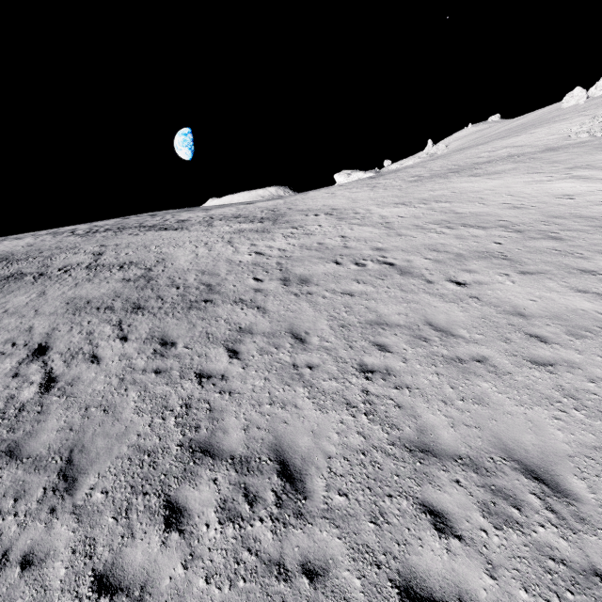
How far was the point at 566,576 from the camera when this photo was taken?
12.8 feet

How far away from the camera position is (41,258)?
2245 cm

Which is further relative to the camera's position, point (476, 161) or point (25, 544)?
point (476, 161)

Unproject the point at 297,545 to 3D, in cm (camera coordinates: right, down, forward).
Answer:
(-5, 355, 438)

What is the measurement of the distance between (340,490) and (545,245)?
518 inches

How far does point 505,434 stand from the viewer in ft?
18.6

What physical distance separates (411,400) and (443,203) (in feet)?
57.0

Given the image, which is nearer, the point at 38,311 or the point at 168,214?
the point at 38,311

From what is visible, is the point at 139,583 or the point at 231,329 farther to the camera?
the point at 231,329

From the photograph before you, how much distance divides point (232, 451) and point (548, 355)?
7.68 m

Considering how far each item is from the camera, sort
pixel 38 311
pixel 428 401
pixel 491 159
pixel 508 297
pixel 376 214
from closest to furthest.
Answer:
pixel 428 401, pixel 508 297, pixel 38 311, pixel 376 214, pixel 491 159

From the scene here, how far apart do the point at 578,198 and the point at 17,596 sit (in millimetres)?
24052

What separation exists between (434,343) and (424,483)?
3.95 meters

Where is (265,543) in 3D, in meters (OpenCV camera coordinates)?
(-0.52, 3.57, 4.43)

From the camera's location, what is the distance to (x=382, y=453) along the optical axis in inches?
218

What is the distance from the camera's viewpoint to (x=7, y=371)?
28.6 feet

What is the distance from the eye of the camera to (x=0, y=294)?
14.9 meters

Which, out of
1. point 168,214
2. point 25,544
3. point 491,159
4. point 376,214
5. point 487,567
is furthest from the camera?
point 168,214

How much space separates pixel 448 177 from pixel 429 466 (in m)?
27.4

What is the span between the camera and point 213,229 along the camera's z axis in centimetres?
2530

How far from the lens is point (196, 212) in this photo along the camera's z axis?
159 feet

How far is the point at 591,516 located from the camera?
4.43 m

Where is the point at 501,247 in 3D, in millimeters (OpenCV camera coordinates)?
(8611, -2279, 12906)
